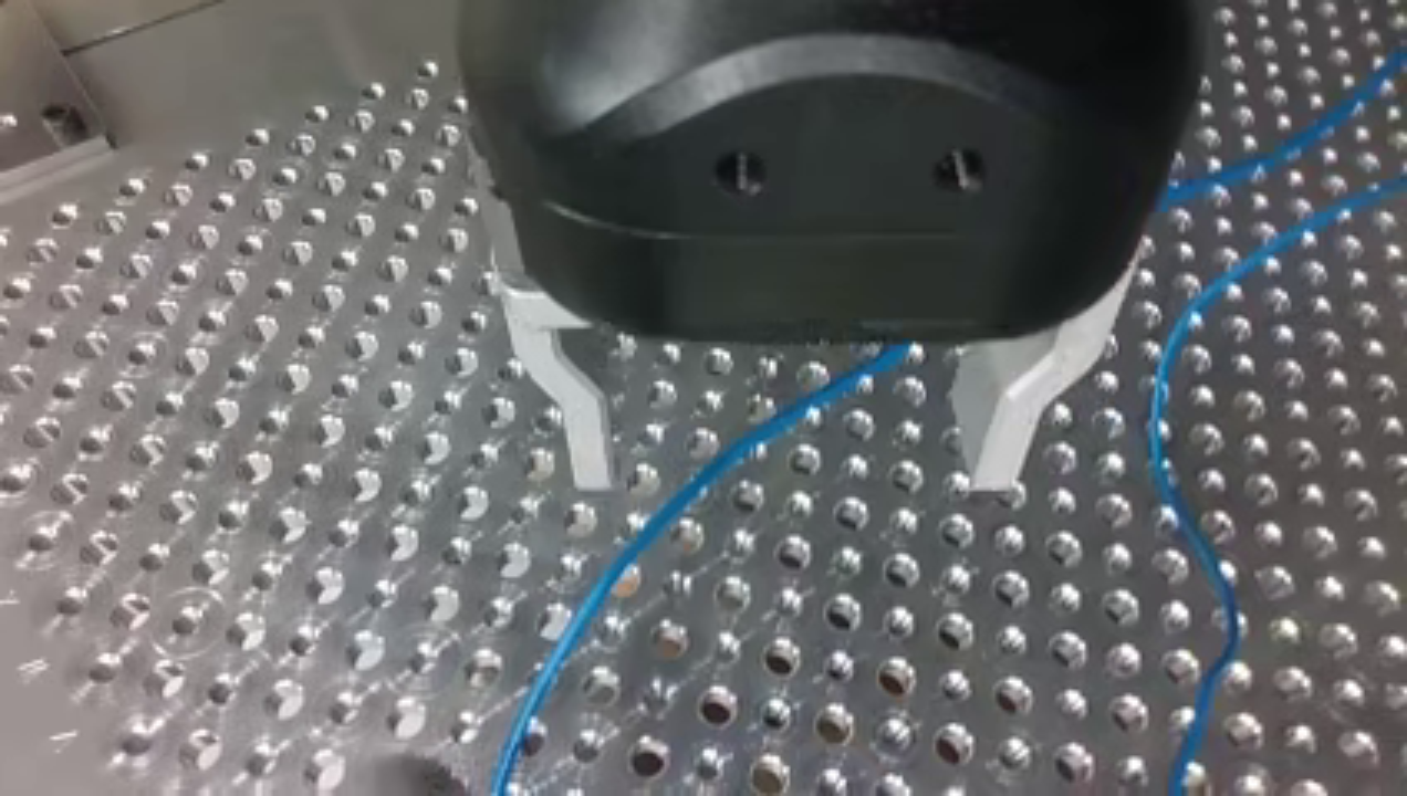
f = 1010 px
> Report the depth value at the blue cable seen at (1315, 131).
Somewhere near 361 mm.
